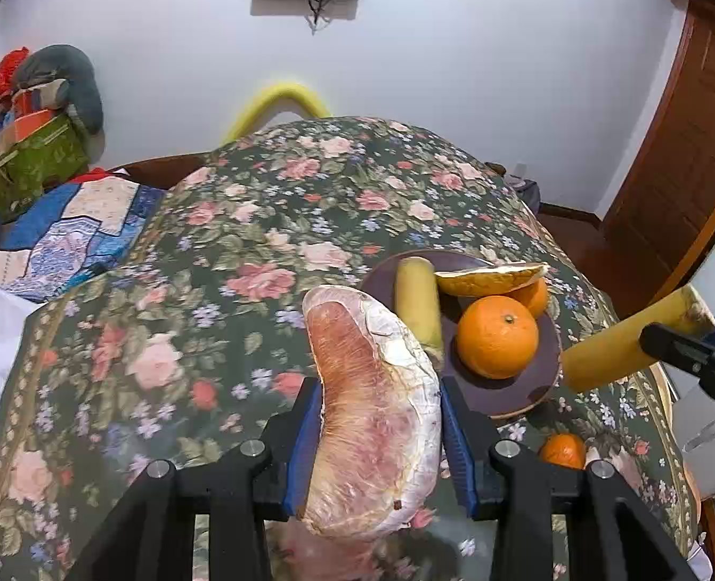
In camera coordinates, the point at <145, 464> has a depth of 14.8 centimeters.
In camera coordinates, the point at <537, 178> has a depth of 166.5 centimeters.
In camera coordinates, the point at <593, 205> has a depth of 185.9 centimeters.
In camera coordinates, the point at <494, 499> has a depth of 5.9 centimeters.
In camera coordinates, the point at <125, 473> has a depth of 13.9 centimeters.
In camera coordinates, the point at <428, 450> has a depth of 9.0 centimeters.
